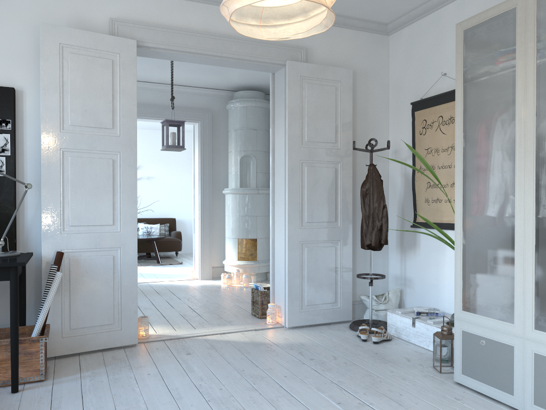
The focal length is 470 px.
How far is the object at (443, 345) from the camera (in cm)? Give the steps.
Opposite edges: (443, 324), (443, 372)
Physical span ~ 31.8 cm
Apparent span = 372 - 324 = 48 px
Depth = focal length * physical span / apparent span = 470 * 31.8 / 48 = 311.4 cm
